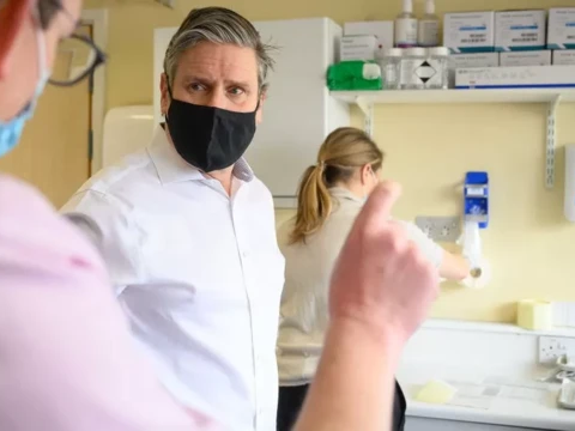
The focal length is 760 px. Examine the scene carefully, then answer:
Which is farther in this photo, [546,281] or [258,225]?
[546,281]

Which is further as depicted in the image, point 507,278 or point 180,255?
point 507,278

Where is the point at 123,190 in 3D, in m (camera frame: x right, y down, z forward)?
(-0.32, -0.05, 1.49)

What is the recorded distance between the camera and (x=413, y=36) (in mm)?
2742

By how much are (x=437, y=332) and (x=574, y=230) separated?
60 centimetres

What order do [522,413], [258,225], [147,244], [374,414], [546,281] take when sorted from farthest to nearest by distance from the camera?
[546,281], [522,413], [258,225], [147,244], [374,414]

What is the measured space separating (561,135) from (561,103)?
0.38 ft

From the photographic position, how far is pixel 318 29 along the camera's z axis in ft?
8.61

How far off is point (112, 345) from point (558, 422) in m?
1.94

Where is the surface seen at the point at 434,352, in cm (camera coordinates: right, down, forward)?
(53, 50, 277)

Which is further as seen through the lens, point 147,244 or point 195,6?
point 195,6

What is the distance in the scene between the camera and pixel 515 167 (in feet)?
9.08

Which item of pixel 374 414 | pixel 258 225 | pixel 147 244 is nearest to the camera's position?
pixel 374 414

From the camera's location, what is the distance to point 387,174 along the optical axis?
2888 millimetres

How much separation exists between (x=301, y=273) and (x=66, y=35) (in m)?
1.65

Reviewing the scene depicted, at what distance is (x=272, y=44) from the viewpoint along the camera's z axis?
264 cm

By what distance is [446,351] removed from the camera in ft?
9.04

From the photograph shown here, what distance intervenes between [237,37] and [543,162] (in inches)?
60.0

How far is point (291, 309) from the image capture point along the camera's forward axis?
223 cm

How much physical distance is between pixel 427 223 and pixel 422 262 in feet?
7.14

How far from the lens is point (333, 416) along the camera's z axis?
0.63 metres

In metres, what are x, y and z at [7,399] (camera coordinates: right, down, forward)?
(-0.17, 0.11, 0.45)

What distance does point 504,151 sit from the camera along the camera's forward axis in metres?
2.77
